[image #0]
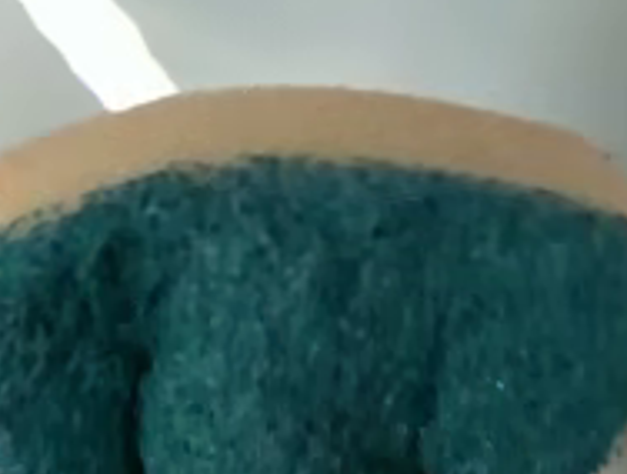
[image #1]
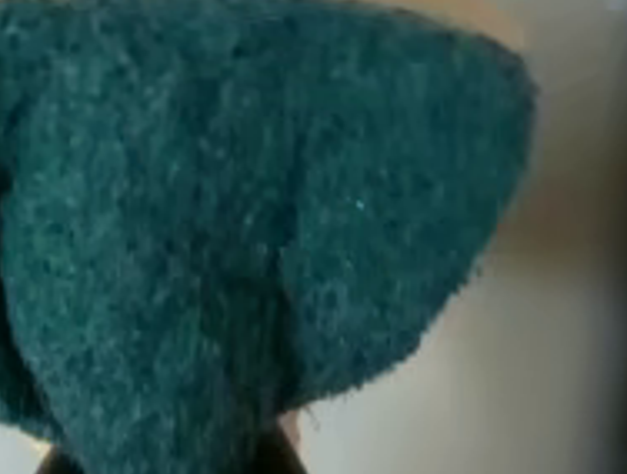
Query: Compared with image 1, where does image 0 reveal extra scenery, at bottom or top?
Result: top
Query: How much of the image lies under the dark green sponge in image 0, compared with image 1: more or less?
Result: less
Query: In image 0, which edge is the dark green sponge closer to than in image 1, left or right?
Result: right
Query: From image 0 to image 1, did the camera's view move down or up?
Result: down
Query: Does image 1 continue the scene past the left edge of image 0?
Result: no
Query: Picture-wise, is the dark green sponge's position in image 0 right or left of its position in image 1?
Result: right
